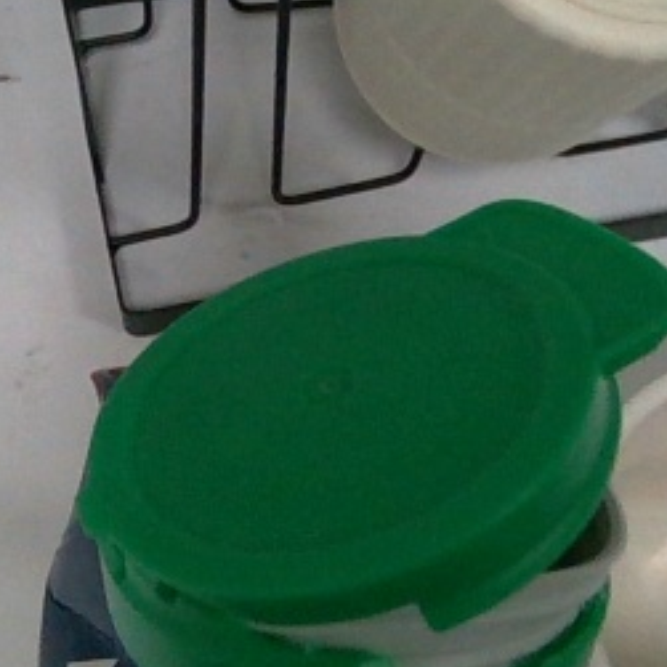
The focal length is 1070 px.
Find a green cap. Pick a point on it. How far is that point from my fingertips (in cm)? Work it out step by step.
Where the fingertips would meet: at (295, 508), depth ≈ 10.2 cm
Green cap: at (376, 429), depth ≈ 6.3 cm
Ahead = object depth - fingertip depth = 6.3 - 10.2 = -3.9 cm
Right of the fingertips ≈ 0.1 cm
Down from the fingertips ≈ -1.3 cm
Distance = √(ahead² + right² + down²) = √((-3.9)² + 0.1² + (-1.3)²) = 4.1 cm
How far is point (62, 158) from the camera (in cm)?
32.9
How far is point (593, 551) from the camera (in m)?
0.062
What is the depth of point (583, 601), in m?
0.061
